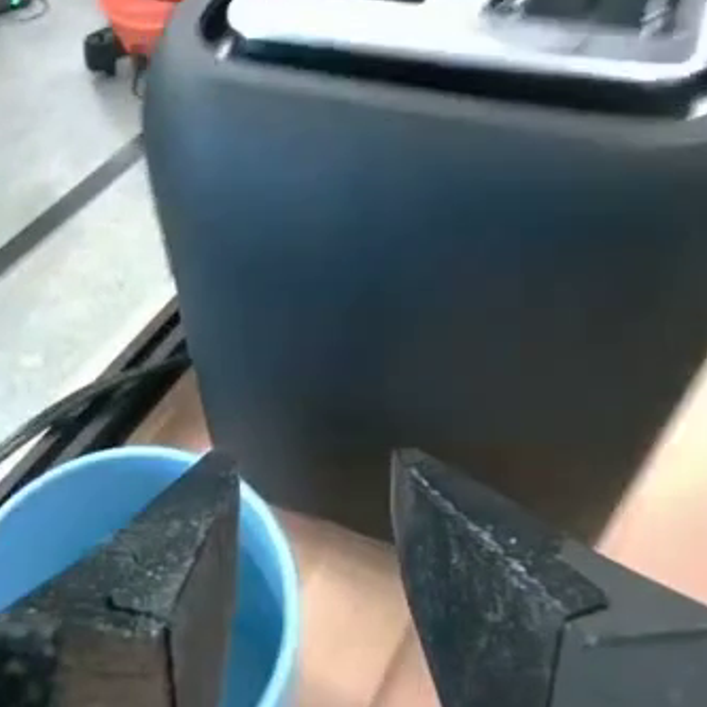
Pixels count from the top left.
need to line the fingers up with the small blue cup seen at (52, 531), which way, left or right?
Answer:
left
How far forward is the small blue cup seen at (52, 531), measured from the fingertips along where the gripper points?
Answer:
roughly 4.8 cm
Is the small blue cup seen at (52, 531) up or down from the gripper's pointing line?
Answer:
down
